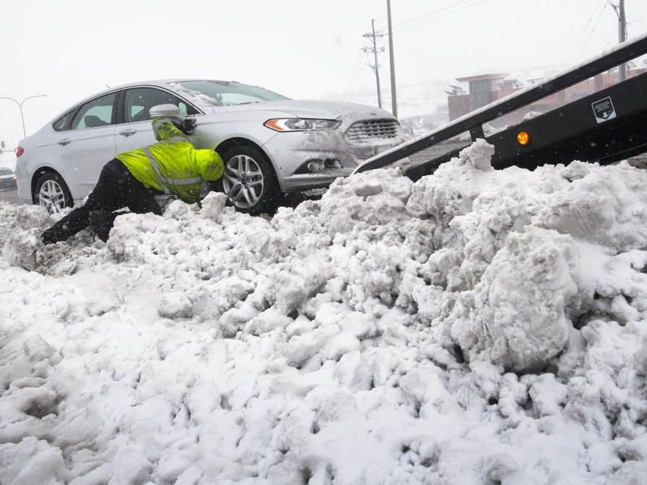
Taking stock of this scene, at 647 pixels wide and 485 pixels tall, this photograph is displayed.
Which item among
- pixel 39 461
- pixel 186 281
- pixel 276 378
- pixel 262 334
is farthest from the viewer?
pixel 186 281

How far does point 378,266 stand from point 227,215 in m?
2.16

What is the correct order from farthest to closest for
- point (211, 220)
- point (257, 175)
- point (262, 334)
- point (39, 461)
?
point (257, 175), point (211, 220), point (262, 334), point (39, 461)

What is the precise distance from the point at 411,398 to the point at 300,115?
391cm

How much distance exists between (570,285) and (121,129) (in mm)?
5772

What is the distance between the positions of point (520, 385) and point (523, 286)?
37 cm

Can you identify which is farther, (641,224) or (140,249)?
(140,249)

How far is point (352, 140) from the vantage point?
5321 mm

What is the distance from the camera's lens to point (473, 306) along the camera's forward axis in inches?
83.6

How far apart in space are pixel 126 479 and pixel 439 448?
1079mm

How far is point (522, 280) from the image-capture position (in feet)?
6.15

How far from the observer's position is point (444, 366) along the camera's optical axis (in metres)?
2.08

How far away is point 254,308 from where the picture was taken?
9.24 feet

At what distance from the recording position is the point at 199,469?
5.62 ft

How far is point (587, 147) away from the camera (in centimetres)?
302

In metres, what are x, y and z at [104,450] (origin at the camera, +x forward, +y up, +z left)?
(1.87, -0.80, 0.84)

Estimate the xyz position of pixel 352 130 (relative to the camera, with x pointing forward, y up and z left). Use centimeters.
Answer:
(537, 124, -32)

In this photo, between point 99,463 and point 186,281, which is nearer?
point 99,463

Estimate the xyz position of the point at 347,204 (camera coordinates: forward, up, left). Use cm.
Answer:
(351, 27, -17)

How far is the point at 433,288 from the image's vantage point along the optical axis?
2520 millimetres

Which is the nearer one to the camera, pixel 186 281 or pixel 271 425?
pixel 271 425

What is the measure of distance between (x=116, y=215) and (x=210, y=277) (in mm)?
2413

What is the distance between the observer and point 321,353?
90.3 inches
